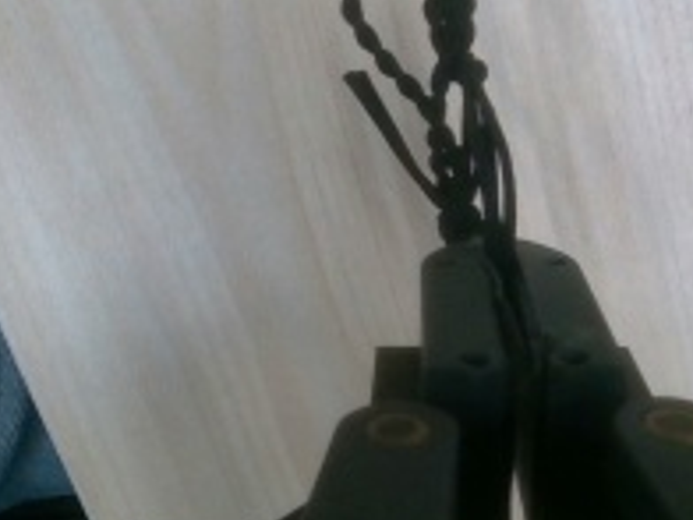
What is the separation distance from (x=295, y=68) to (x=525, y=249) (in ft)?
0.20

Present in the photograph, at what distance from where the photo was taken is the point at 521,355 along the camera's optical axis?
8.6 cm

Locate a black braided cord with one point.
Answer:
(436, 54)

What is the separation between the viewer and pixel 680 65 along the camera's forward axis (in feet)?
0.45

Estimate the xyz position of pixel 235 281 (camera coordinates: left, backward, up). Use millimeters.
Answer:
(22, -161, -4)

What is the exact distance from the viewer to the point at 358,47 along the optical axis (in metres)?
0.14

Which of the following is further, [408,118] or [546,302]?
[408,118]

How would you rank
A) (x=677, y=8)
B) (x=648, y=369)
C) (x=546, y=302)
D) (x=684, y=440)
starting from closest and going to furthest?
(x=684, y=440) → (x=546, y=302) → (x=677, y=8) → (x=648, y=369)

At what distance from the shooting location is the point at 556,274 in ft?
0.32

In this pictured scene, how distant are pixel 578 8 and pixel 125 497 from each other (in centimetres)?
14.2

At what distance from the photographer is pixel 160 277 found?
0.16 m

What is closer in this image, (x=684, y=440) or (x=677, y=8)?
(x=684, y=440)

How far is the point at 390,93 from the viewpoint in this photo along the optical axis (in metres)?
0.14

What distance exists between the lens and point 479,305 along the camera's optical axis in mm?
90

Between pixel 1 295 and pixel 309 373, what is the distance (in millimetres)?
66

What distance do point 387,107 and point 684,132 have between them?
2.23 inches

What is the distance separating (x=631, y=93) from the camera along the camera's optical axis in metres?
0.14

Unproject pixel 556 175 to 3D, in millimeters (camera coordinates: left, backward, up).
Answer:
(-41, -146, 16)
